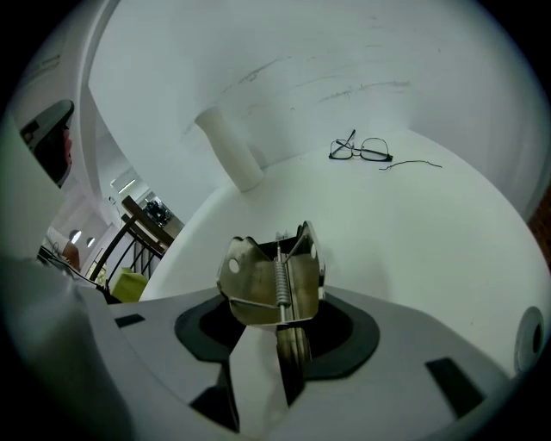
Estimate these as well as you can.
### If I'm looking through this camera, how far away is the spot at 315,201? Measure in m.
That's 0.212 m.

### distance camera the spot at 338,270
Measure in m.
Its depth is about 0.123 m.

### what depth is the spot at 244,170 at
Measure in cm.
The depth is 33.5 cm.

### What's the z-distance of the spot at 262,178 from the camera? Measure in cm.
It's about 36.9 cm away.

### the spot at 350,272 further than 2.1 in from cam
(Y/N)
Y

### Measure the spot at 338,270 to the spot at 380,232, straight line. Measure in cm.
Roughly 6.6 cm in a straight line.

